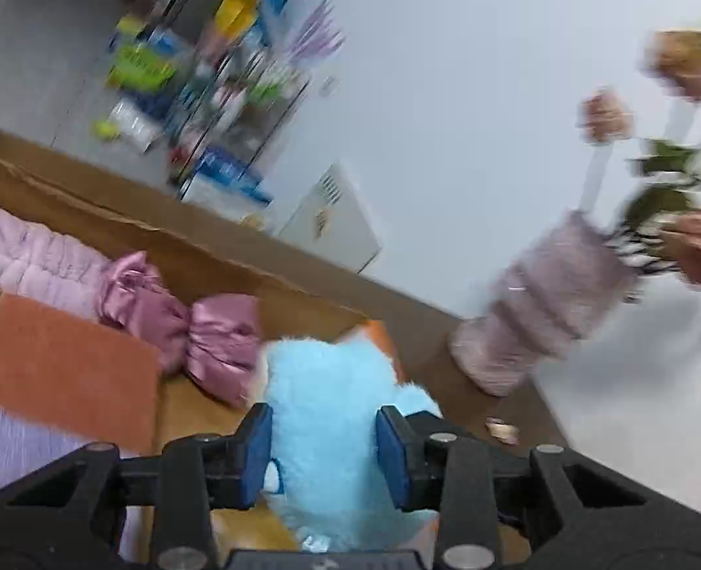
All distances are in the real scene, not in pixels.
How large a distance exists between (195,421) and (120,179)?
25.2cm

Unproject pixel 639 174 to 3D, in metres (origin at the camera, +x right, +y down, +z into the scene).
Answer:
(0.283, -0.108, 0.410)

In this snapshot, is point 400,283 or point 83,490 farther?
point 400,283

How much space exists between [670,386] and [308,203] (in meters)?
1.16

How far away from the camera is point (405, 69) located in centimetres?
135.4

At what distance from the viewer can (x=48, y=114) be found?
1.69 metres

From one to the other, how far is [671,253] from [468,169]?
0.73 meters

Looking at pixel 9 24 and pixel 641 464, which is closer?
pixel 641 464

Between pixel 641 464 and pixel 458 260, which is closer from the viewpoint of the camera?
pixel 641 464

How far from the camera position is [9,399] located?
0.18 metres

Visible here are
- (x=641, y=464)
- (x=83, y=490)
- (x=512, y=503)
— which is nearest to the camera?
(x=83, y=490)

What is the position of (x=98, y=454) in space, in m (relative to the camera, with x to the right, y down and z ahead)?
(-0.052, 0.035, 0.087)

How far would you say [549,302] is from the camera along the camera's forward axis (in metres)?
0.53

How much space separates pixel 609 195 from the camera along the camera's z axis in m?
0.76

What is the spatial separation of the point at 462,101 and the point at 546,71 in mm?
245

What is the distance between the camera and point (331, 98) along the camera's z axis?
5.371ft

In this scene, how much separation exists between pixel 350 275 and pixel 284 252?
0.10m

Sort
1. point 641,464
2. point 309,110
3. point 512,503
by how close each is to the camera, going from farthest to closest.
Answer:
1. point 309,110
2. point 641,464
3. point 512,503

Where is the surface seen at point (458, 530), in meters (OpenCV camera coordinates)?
(0.017, 0.037, 0.066)

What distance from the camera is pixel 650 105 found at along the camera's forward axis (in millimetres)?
728

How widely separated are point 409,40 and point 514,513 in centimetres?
153.7

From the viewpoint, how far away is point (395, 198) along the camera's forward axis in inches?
48.11

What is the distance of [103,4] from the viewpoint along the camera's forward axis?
10.028ft
